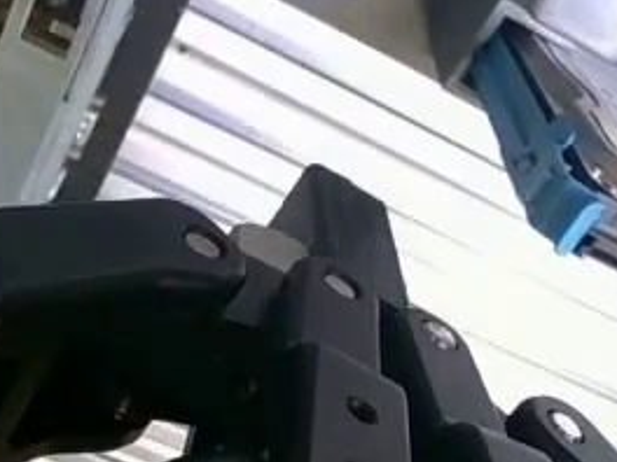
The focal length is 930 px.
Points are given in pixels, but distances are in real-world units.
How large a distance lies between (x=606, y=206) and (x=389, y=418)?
5.95 inches

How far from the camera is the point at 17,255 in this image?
0.296 feet

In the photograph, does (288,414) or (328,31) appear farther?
(328,31)

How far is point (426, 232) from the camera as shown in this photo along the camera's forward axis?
410mm

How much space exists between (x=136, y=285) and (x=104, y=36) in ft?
0.404

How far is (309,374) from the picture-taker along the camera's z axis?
0.093 metres

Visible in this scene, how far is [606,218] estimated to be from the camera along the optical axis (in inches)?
9.01

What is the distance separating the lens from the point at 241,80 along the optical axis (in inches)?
14.69

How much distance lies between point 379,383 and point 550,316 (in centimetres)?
35.3

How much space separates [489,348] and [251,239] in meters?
0.332

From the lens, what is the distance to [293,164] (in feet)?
1.287

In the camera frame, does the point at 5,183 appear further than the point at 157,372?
Yes

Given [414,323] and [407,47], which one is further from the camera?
[407,47]

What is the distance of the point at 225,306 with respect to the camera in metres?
0.110

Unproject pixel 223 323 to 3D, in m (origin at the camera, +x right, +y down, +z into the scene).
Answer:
(-0.010, 0.011, 0.108)

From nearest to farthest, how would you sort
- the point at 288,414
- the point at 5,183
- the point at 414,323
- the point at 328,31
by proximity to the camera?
the point at 288,414, the point at 414,323, the point at 5,183, the point at 328,31

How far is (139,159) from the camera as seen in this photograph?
391mm

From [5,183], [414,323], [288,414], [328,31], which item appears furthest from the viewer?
[328,31]

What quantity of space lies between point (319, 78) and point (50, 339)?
0.290m

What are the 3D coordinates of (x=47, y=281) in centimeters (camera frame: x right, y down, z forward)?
(-2.5, 0.5, 9.0)

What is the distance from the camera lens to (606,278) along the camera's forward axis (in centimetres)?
42.3

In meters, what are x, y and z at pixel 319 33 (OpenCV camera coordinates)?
(0.004, -0.077, 0.363)
